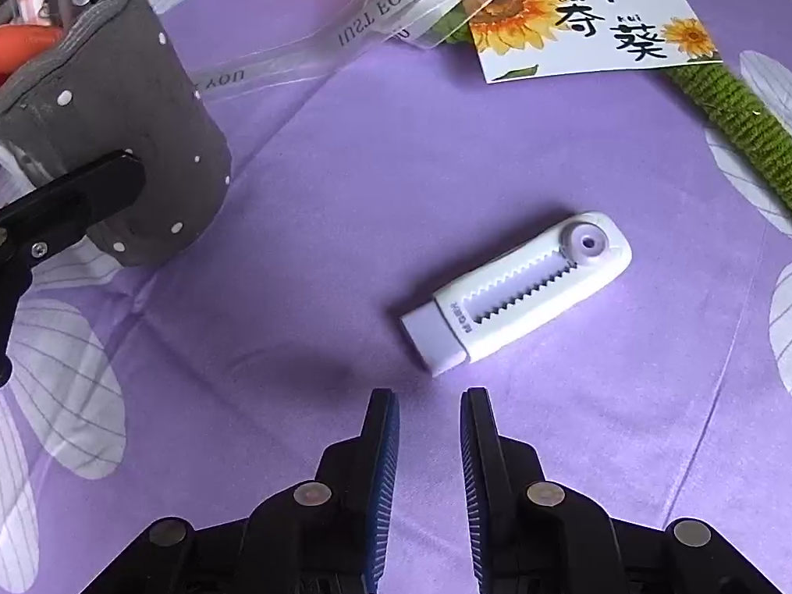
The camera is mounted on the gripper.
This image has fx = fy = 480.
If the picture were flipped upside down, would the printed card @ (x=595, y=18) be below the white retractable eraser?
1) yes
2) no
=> 1)
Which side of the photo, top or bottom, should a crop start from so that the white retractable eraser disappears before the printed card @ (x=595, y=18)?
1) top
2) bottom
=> 2)
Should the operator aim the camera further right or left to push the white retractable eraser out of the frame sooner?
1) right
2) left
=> 2)
